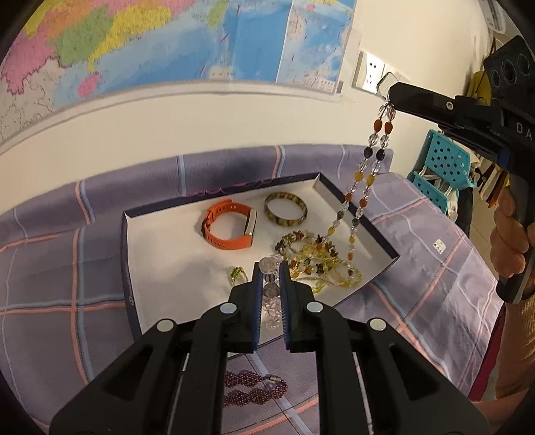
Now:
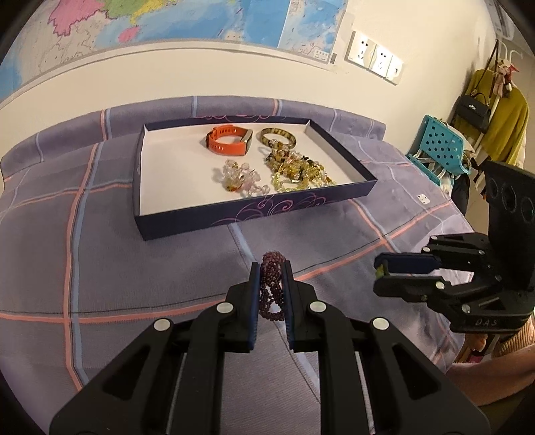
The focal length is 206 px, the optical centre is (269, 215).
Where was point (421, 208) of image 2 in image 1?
[438, 264]
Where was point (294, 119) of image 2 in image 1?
[302, 176]
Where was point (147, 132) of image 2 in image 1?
[130, 220]
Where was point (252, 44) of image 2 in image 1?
[244, 81]
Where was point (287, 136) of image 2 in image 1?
[295, 200]
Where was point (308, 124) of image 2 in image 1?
[317, 178]
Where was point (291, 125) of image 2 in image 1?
[298, 183]
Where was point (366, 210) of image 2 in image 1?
[386, 291]
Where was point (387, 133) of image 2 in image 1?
[394, 158]
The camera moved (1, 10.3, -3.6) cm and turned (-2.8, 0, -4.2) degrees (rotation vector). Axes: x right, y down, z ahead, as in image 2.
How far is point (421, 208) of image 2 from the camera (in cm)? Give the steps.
Same point in image 1: (438, 264)
Lens distortion: too large to triangulate
Depth ≈ 30.0 cm
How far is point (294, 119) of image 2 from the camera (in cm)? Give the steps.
Same point in image 1: (302, 176)
Lens distortion: too large to triangulate
Depth ≈ 34.5 cm
